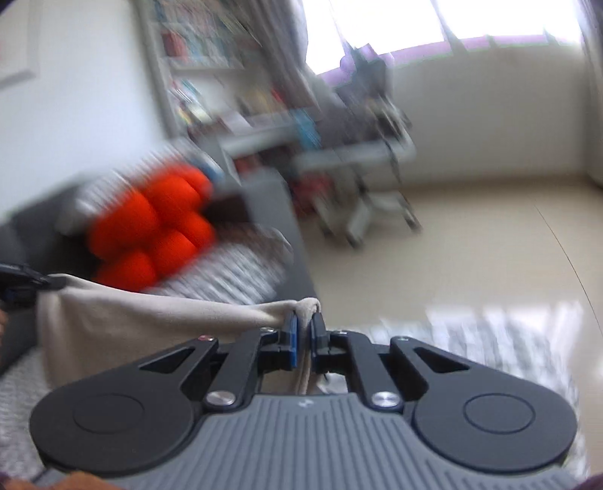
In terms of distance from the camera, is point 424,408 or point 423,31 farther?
point 423,31

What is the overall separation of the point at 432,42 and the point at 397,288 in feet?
5.532

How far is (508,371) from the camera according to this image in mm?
180

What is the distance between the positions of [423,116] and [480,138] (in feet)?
1.425

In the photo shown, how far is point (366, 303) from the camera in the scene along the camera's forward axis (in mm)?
999

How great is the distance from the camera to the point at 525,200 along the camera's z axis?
1296 mm

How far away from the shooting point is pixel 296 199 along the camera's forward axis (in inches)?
79.31

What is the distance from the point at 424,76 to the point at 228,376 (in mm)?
2087

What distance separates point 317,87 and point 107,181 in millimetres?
1787

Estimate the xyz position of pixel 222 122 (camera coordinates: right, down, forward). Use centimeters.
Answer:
(-38.7, -61.7, 122.2)

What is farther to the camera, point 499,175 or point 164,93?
point 499,175

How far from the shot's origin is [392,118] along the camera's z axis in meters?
1.254

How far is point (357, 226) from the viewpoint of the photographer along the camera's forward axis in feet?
4.761

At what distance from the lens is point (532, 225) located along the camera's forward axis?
41.30 inches

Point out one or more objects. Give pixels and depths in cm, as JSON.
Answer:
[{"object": "dark grey sofa", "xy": [283, 211], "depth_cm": 81.5}, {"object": "cream floor", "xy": [471, 245], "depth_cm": 110.8}, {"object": "office chair", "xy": [371, 152], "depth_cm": 124.1}, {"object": "bookshelf", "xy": [211, 57], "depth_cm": 141.1}]

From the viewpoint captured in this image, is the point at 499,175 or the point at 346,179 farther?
the point at 346,179

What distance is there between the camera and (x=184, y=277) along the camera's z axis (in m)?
0.630

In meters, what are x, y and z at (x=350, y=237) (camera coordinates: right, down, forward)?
(0.243, -0.065, 1.426)
